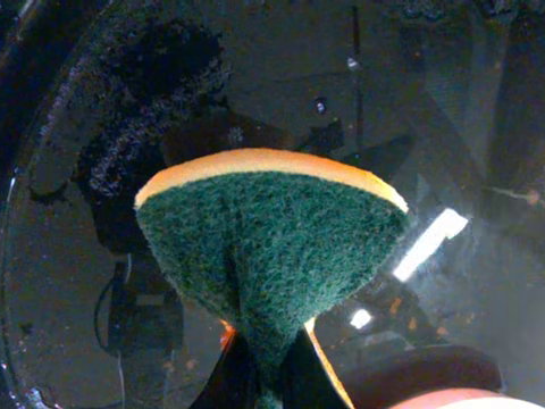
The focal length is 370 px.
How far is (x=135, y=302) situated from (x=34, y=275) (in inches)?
1.31

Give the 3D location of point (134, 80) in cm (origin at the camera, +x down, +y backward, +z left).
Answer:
(-3.6, -10.7, 4.0)

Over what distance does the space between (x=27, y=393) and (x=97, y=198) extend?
0.079 m

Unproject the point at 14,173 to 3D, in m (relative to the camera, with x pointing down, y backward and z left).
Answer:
(-0.009, -0.107, 0.075)

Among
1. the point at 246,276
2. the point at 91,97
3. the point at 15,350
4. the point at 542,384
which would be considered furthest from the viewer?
the point at 542,384

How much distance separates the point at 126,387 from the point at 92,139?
0.095 meters

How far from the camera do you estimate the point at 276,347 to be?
77mm

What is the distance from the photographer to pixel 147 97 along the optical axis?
110 millimetres

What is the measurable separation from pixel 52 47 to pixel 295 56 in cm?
6.7

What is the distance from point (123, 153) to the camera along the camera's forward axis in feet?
0.372

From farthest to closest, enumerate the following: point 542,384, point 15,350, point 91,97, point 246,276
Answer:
point 542,384 > point 15,350 > point 91,97 > point 246,276

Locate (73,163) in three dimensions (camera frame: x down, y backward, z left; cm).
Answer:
(-1.2, -11.1, 6.0)

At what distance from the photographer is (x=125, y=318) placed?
132 millimetres

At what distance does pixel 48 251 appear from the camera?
11.8 centimetres

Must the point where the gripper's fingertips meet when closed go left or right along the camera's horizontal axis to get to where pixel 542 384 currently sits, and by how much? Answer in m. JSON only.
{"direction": "right", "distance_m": 0.157}

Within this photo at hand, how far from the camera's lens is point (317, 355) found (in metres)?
0.071

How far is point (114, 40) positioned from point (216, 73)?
29mm

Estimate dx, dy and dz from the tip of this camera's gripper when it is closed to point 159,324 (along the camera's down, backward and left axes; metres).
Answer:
(0.010, -0.040, 0.041)

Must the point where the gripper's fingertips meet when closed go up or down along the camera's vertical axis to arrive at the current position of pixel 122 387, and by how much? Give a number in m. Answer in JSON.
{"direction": "down", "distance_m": 0.036}

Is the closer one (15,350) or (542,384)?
(15,350)

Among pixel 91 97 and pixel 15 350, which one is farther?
pixel 15 350

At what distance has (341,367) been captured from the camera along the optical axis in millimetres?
162

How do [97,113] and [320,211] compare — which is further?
[97,113]

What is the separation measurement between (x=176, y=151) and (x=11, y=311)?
3.04 inches

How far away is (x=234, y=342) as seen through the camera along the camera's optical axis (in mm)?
77

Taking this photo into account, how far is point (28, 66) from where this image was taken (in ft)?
0.312

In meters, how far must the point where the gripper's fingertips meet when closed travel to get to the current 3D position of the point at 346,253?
0.031
